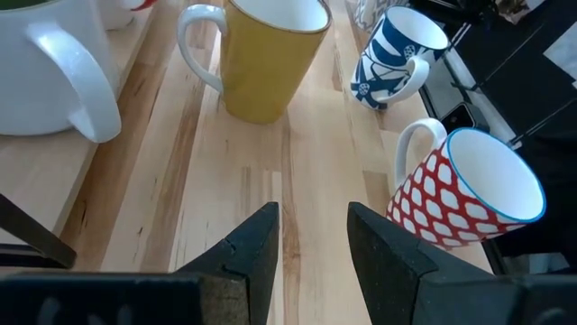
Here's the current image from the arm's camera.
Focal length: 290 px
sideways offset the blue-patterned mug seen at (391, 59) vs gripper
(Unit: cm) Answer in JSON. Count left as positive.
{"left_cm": -10.3}
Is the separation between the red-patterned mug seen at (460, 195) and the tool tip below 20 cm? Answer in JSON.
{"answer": true}
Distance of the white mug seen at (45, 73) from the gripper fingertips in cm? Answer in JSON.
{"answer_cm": 16.3}
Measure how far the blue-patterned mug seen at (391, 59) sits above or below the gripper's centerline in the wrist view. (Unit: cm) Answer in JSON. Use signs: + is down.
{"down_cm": -5.6}
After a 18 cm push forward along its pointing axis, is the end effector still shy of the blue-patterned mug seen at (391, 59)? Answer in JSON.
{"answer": true}
